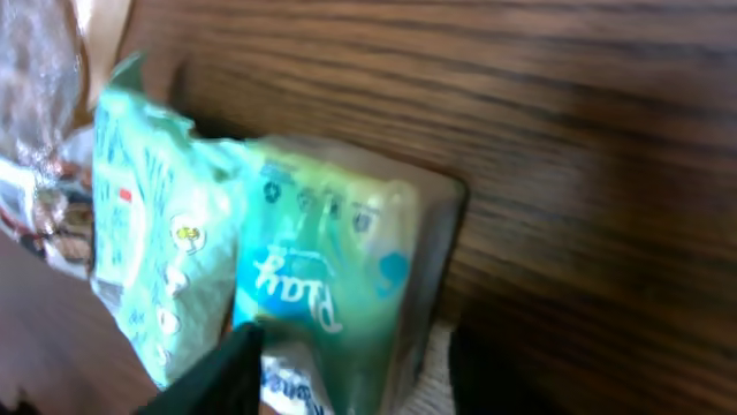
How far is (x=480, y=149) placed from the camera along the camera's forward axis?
0.09 metres

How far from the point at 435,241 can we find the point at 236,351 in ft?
0.16

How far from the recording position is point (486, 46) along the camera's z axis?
83mm

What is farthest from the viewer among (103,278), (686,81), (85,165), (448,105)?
(85,165)

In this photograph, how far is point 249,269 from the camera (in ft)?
0.30

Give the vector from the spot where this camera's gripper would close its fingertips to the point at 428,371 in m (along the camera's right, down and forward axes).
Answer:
(0.018, 0.012, 0.009)

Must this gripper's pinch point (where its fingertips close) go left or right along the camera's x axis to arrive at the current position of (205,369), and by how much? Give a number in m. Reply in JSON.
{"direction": "left", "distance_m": 0.029}

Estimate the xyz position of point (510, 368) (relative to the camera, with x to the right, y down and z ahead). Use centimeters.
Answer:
(2.7, 3.1, 7.0)

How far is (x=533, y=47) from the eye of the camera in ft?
0.26

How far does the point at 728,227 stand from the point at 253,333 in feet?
0.32

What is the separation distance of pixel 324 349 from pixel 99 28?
16.4 cm

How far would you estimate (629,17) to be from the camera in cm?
6.9

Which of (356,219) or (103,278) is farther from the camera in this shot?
(103,278)

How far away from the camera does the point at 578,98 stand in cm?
7.6

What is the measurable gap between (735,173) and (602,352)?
0.04m

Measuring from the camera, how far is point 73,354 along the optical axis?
0.26 m

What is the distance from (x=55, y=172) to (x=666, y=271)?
237 millimetres

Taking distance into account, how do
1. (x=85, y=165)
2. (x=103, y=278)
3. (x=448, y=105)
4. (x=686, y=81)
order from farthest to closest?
(x=85, y=165), (x=103, y=278), (x=448, y=105), (x=686, y=81)

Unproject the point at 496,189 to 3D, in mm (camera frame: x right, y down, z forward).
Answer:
(31, -4, 87)

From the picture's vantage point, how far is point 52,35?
15.5cm

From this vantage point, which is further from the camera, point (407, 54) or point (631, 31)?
point (407, 54)

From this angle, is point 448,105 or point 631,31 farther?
point 448,105

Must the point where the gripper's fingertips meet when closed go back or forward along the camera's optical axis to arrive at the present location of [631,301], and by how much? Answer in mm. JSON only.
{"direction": "back", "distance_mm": 19}

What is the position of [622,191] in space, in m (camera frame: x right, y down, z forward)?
(0.051, -0.003, 0.074)

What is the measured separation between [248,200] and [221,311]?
0.224 ft

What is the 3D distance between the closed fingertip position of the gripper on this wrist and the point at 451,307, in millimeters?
24

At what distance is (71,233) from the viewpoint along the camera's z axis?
0.647 ft
